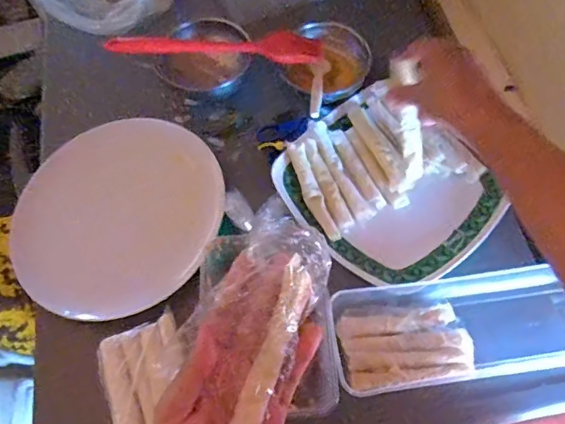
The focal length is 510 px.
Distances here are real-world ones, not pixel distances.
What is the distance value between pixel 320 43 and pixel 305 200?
0.663ft

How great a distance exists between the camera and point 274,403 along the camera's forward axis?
1.070ft

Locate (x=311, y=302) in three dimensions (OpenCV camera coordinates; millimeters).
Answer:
(19, 60, 336)

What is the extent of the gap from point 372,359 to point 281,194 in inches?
7.77

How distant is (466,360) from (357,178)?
0.221 m

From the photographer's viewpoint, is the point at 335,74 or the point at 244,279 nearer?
the point at 244,279

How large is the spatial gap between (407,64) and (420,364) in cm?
29.0

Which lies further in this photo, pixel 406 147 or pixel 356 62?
pixel 356 62

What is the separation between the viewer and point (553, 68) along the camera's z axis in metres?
0.607

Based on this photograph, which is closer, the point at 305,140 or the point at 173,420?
the point at 173,420

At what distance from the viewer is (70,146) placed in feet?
1.972

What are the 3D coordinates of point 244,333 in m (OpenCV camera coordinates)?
(-0.025, 0.079, 0.329)

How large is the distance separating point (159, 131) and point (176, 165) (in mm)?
50

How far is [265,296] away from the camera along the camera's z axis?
1.105ft

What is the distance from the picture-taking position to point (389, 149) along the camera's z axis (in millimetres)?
581

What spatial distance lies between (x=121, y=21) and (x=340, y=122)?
324 millimetres

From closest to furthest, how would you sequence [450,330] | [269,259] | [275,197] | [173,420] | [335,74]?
[173,420] → [269,259] → [450,330] → [275,197] → [335,74]

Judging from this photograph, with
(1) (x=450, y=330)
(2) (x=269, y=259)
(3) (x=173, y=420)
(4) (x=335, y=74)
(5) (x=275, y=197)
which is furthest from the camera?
(4) (x=335, y=74)

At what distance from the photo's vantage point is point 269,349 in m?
0.327

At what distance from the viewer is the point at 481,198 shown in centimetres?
56.0

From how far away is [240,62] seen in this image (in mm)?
650

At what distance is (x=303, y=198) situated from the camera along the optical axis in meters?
0.566

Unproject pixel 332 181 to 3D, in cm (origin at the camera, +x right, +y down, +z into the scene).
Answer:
(5.7, -3.5, 57.4)
